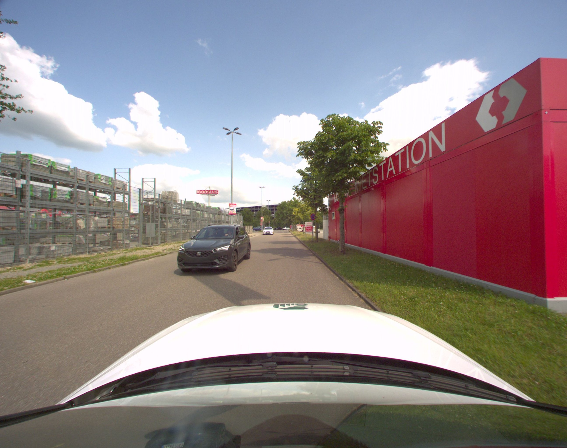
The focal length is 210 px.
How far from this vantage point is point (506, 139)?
3559 mm

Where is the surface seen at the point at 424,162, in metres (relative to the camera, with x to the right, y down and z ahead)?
(3.61, -1.58, 5.60)

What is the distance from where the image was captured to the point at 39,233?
8870 millimetres

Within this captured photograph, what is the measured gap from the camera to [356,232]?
425 inches

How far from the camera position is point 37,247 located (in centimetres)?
972

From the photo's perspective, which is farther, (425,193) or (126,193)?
(126,193)

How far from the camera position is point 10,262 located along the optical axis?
8.20 m

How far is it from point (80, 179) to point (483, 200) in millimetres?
16556

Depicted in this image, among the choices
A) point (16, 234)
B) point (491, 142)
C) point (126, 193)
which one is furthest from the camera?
point (126, 193)

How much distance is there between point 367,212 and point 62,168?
1465 centimetres

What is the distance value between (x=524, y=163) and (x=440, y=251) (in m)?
2.36

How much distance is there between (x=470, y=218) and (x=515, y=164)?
3.92ft

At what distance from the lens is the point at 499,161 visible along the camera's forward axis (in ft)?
12.0

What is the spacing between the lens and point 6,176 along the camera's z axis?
9090 mm

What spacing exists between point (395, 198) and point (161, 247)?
16135mm

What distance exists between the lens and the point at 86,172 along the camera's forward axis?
11663 millimetres

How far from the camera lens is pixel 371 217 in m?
9.02

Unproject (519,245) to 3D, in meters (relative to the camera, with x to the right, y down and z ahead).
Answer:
(3.67, 0.36, 3.36)

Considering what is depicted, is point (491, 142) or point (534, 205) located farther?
point (491, 142)

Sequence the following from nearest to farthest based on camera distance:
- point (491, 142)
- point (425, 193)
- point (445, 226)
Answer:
1. point (491, 142)
2. point (445, 226)
3. point (425, 193)

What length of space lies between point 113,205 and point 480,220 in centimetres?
1759

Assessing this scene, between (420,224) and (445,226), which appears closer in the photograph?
(445,226)

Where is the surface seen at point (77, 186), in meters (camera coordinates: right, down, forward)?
(-10.25, -1.78, 10.38)
